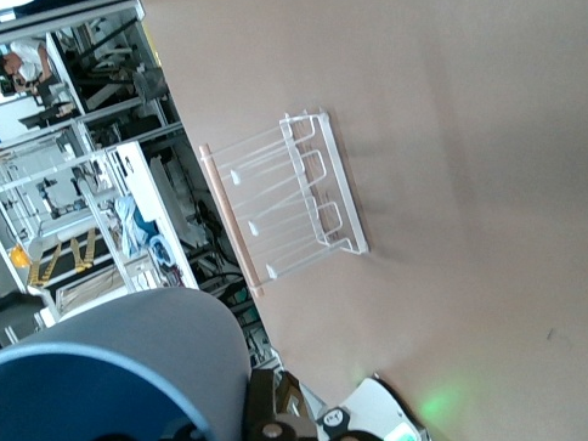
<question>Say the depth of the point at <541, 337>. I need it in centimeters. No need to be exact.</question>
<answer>I'd estimate 50 cm.</answer>
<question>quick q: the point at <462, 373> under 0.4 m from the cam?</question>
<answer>No</answer>
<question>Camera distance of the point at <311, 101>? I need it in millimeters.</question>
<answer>That's 701 mm.</answer>
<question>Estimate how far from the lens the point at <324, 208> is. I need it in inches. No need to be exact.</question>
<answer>Estimated at 31 in.</answer>
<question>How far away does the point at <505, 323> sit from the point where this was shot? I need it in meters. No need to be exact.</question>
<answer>The camera is 0.54 m from the point at <505, 323>.</answer>
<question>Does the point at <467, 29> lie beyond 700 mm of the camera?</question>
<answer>No</answer>
